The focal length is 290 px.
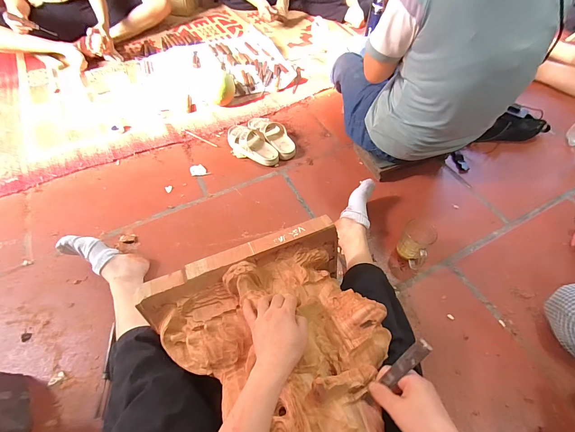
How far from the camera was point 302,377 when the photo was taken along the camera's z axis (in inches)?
18.60

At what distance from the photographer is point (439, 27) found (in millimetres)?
593

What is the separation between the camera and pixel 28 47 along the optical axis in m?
1.41

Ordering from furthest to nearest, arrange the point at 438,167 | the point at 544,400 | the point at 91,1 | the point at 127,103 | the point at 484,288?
1. the point at 91,1
2. the point at 127,103
3. the point at 438,167
4. the point at 484,288
5. the point at 544,400

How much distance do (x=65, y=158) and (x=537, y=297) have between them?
1499mm

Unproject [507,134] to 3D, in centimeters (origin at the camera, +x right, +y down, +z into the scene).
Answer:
(80.3, -29.5, 106.4)

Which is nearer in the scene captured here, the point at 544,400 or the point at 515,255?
the point at 544,400

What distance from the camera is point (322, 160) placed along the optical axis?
41.05 inches

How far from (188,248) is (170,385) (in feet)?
1.23

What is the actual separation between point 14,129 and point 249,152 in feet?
3.06

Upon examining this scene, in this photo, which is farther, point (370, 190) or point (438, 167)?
point (438, 167)

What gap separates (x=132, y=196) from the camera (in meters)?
0.93

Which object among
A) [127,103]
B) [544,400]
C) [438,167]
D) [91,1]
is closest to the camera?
[544,400]

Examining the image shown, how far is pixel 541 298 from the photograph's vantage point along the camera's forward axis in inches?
28.88

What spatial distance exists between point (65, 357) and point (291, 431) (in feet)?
1.85

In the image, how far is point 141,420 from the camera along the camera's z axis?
46.5 cm

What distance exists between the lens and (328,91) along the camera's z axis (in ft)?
4.17

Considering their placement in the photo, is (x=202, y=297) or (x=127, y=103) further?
(x=127, y=103)

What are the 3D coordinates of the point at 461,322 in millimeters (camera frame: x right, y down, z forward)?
(425, 261, 714)

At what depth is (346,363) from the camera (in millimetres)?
474

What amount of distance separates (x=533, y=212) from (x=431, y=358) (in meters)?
0.61

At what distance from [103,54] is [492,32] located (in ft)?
4.94

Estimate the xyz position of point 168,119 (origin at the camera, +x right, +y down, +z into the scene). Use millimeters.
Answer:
(-471, -380, 1157)
